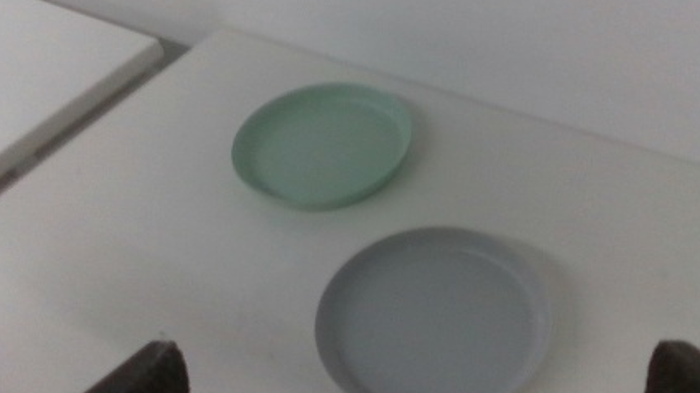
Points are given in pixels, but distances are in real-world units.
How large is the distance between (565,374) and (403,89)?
38.7cm

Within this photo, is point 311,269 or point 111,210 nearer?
point 311,269

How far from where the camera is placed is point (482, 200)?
27.13 inches

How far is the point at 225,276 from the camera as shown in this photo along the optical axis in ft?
2.169

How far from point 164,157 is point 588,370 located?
0.476 metres

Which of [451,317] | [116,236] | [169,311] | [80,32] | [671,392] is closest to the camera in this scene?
[671,392]

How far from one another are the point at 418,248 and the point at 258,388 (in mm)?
180

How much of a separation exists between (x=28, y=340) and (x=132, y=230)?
0.137 metres

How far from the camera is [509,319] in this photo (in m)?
0.583

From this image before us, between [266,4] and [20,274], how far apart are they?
412 millimetres

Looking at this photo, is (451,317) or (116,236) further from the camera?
(116,236)

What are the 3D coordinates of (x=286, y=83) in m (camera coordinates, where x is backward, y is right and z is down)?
(-0.864, -0.073, -0.131)

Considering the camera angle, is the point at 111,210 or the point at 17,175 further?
the point at 17,175

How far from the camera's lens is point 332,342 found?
0.585 m

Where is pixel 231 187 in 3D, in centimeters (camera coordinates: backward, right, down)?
(-74.6, -11.8, -0.9)

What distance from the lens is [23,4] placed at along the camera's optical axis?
107.7cm

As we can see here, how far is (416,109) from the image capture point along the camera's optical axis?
31.42 inches

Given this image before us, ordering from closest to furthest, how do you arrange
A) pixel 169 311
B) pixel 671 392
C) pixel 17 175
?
pixel 671 392, pixel 169 311, pixel 17 175

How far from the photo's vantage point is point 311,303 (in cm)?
62.9

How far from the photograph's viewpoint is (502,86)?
76.4 centimetres

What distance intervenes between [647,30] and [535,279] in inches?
9.25

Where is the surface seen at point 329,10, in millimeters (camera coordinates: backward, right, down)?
(-836, -23, -207)

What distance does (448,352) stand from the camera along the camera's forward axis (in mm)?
568
